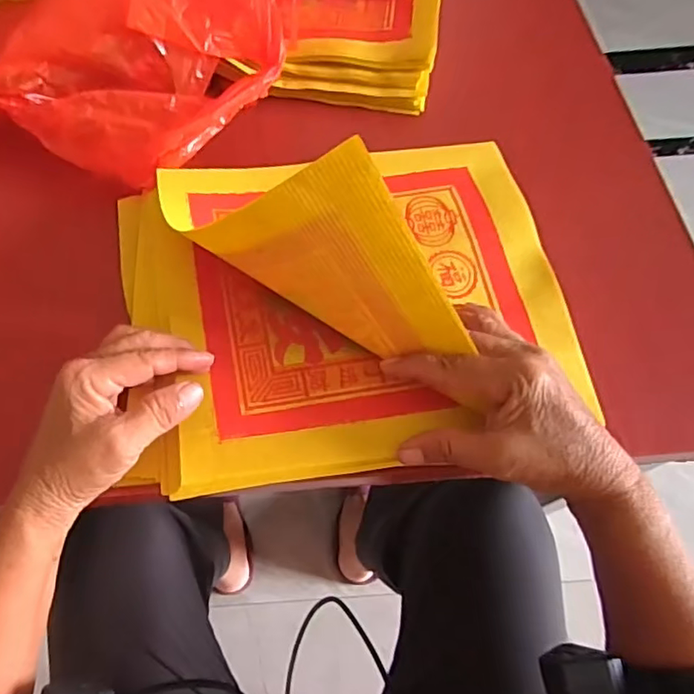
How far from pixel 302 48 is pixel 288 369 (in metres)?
0.284

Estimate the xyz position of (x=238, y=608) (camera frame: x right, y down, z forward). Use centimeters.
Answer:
(-16.0, 37.7, 78.2)

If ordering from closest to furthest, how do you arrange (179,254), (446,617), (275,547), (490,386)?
1. (490,386)
2. (179,254)
3. (446,617)
4. (275,547)

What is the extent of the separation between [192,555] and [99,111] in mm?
374

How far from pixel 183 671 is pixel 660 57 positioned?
156.8 cm

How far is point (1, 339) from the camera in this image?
1.223 feet

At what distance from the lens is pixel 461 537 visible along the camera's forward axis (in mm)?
459

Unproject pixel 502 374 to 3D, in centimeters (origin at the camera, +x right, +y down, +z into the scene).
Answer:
(7.9, 1.5, 31.3)

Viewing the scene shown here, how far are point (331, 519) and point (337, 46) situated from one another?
2.079 feet

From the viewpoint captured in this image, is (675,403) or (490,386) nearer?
(490,386)

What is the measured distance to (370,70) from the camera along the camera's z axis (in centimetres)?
48.0

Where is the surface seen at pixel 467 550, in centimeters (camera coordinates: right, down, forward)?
(9.1, 16.0, 45.5)

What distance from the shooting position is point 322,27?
50.1cm

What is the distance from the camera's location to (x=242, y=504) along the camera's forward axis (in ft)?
2.748

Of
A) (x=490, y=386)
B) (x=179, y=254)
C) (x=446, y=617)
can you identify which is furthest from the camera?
(x=446, y=617)

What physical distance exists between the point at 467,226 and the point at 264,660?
2.203 feet

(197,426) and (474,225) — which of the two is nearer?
(197,426)

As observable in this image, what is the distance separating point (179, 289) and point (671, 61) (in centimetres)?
143.8

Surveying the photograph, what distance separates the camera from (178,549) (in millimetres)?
461

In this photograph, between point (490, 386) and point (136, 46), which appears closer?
point (490, 386)

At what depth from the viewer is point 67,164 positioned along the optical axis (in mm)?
436

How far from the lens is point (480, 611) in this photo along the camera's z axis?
43.4cm

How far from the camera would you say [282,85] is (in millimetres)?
479
